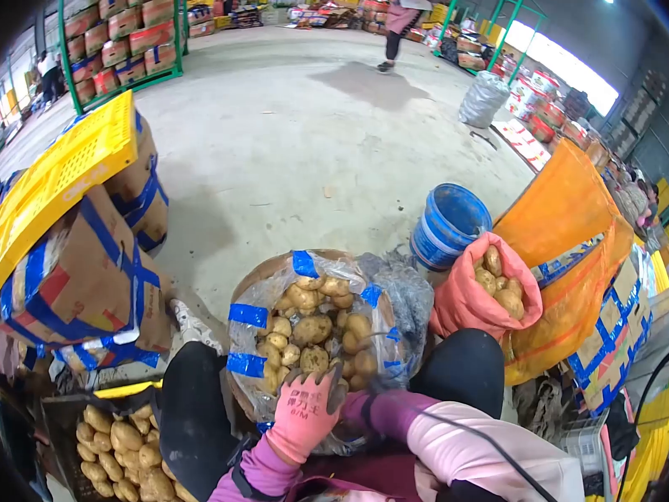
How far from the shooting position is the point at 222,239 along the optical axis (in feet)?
3.022

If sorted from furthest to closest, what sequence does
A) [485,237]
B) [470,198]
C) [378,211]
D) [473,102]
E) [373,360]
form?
[473,102] → [378,211] → [470,198] → [485,237] → [373,360]

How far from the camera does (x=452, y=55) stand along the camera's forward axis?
10.314ft

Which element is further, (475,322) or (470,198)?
(470,198)

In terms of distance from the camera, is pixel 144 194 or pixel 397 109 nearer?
pixel 144 194

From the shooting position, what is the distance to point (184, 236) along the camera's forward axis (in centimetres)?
89.7

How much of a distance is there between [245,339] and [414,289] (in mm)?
518

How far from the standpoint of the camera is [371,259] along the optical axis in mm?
908

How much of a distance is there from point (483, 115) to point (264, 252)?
2.143m

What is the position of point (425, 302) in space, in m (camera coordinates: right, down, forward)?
(0.274, 0.157, 0.737)

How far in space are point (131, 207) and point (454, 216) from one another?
1.173 metres

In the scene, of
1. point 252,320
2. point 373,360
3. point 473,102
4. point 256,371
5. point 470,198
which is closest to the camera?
point 256,371

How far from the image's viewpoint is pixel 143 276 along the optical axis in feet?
1.851

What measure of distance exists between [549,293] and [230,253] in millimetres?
1079

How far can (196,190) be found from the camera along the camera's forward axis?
1071 mm

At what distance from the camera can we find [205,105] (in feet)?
4.674

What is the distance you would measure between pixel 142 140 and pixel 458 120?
2284 mm

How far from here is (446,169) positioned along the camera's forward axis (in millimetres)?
1407

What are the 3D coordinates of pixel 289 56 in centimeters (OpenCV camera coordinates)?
(-46.2, -191.3, 196.8)

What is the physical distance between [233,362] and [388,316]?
0.368m

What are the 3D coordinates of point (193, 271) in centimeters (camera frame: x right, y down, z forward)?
(-50.3, 7.1, 81.6)

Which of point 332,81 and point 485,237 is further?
point 332,81

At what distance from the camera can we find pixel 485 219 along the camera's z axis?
2.823 ft
